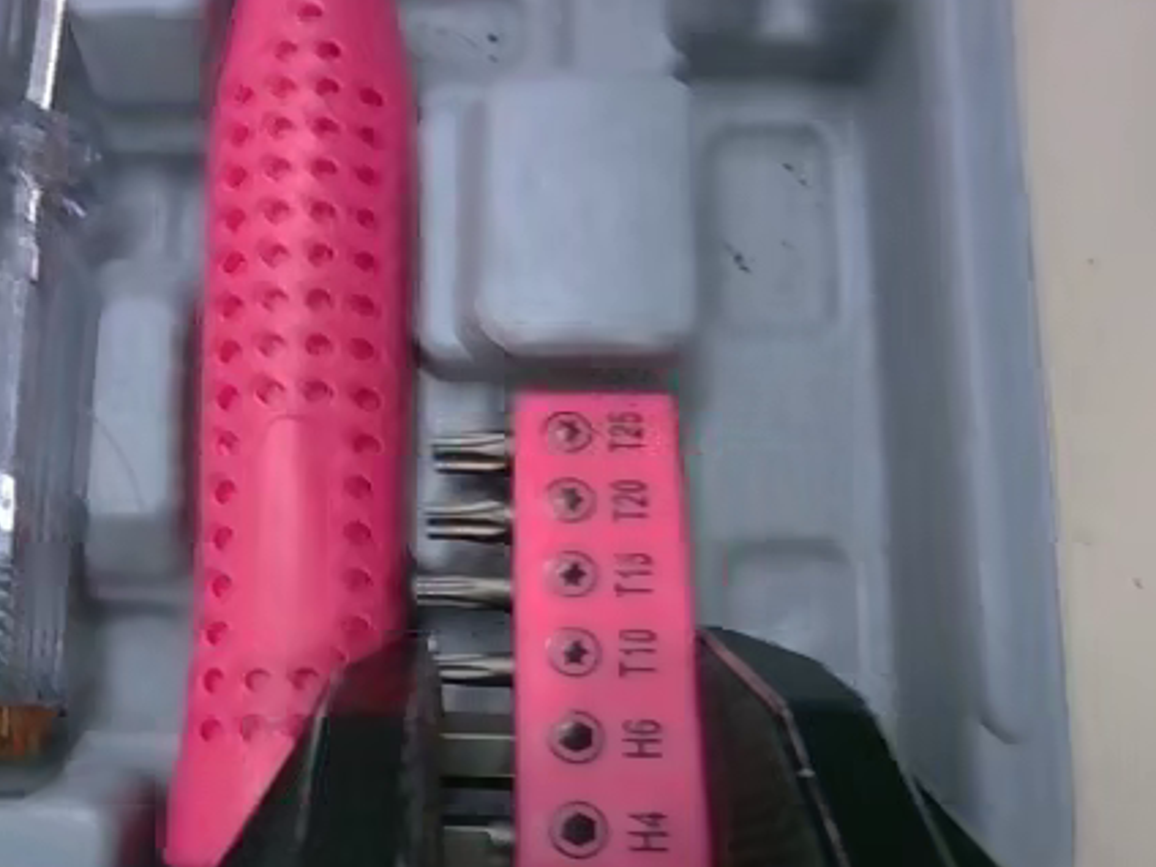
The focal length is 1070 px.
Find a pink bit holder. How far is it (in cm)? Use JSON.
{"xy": [603, 519], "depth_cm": 9.7}
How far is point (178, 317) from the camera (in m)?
0.111
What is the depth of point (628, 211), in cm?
10.0
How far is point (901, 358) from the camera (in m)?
0.109
